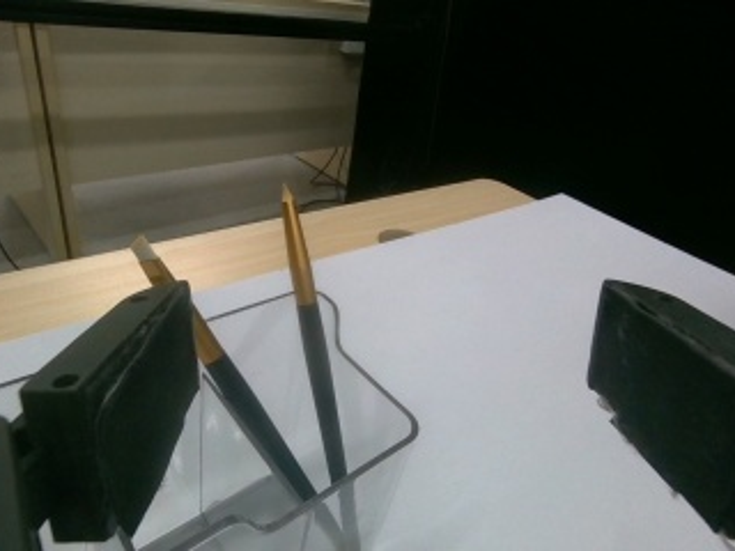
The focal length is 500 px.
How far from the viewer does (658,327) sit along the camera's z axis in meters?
0.081

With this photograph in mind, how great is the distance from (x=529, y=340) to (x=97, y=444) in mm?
325

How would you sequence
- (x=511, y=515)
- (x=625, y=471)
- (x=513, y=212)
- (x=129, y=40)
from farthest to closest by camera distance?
(x=129, y=40)
(x=513, y=212)
(x=625, y=471)
(x=511, y=515)

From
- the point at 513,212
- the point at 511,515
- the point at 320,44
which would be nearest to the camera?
the point at 511,515

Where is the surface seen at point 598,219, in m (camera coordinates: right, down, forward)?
(0.257, -0.063, 0.566)

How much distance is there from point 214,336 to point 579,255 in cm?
41.0

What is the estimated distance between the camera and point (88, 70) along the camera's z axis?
1184mm

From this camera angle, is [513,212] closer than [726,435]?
No

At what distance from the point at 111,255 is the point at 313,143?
60.78 inches

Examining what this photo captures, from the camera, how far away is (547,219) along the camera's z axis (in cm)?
54.1

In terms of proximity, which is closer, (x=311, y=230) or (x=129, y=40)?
(x=311, y=230)

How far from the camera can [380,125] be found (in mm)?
1424

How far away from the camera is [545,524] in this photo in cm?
23.1

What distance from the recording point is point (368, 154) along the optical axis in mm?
1472

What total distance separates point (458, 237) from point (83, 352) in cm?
41.9

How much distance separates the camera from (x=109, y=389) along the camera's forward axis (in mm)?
63

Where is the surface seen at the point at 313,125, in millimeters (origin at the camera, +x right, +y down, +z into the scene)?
(-197, -545, 1797)

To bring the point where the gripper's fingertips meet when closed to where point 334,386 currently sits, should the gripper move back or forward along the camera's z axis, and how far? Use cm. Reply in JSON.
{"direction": "forward", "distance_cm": 5.9}

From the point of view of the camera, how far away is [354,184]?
1514 millimetres

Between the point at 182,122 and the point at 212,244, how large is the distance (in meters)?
1.175

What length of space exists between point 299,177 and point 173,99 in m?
0.732

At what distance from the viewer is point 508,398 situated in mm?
297

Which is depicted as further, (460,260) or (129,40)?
(129,40)

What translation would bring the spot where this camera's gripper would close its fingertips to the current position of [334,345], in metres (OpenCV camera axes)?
(-0.016, 0.017, 0.057)

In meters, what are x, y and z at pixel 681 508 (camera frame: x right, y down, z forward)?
(0.156, 0.116, 0.254)

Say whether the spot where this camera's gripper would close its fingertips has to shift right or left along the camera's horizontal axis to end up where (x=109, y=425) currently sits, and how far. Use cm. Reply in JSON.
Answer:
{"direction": "left", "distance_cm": 3.8}

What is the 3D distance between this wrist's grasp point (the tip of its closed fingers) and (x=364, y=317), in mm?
223
